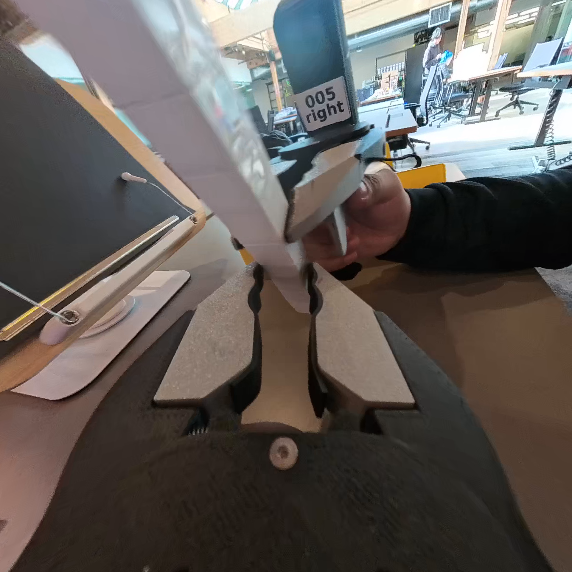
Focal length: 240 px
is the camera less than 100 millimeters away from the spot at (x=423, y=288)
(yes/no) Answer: no
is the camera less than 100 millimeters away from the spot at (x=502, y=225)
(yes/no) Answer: no
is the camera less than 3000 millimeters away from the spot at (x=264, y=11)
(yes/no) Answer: no
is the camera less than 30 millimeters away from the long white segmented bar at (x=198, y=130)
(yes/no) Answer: no
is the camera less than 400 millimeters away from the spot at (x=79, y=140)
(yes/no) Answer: yes
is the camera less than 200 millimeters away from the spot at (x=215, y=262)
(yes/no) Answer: no
